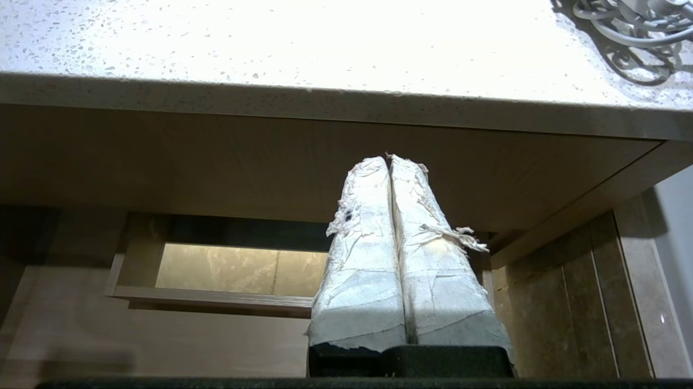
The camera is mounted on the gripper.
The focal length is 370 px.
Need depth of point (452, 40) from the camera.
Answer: From where the picture was taken, point (452, 40) is about 24.8 cm away.
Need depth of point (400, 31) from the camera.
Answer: From where the picture was taken, point (400, 31) is about 24.9 cm away.
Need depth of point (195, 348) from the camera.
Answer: From where the picture was taken, point (195, 348) is about 65.7 cm away.
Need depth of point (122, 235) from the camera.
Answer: From where the picture was taken, point (122, 235) is about 62.1 cm away.
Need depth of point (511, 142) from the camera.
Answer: From where the picture was taken, point (511, 142) is about 30.5 cm away.
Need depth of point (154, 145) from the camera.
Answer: From where the picture was taken, point (154, 145) is about 35.9 cm away.
